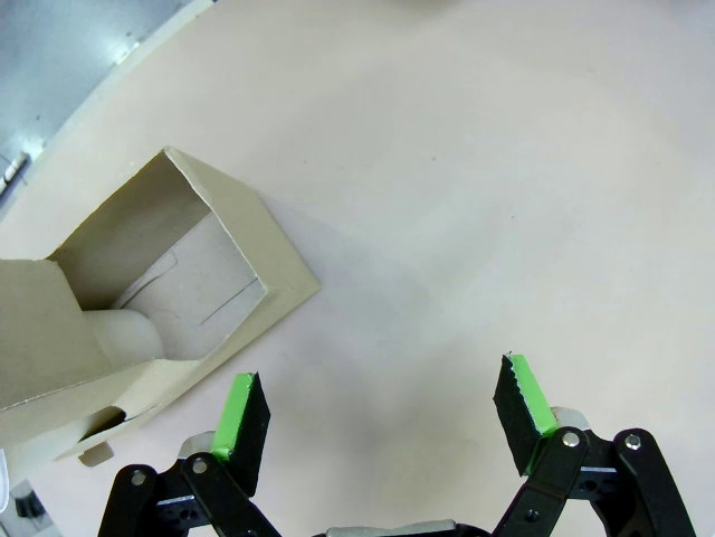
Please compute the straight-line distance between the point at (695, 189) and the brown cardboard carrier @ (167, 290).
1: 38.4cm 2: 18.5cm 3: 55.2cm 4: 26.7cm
1

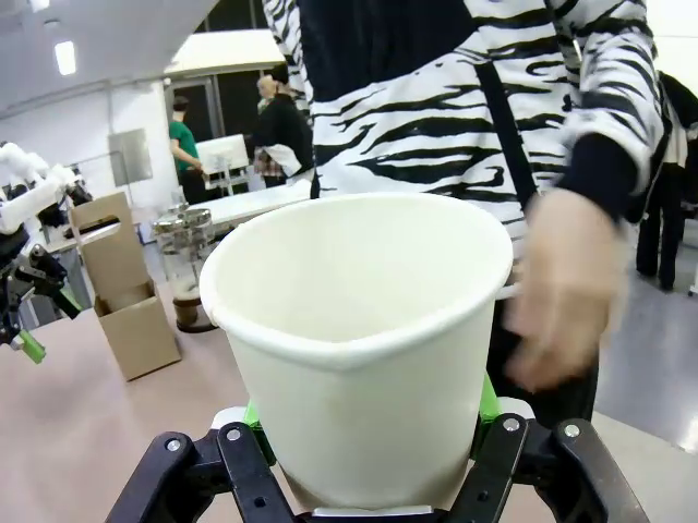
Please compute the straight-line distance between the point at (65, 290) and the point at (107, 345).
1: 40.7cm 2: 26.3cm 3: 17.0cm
3

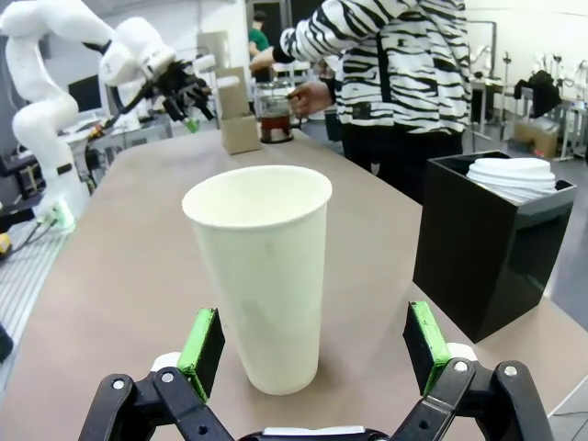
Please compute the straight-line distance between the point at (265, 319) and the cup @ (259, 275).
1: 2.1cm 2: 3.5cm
2

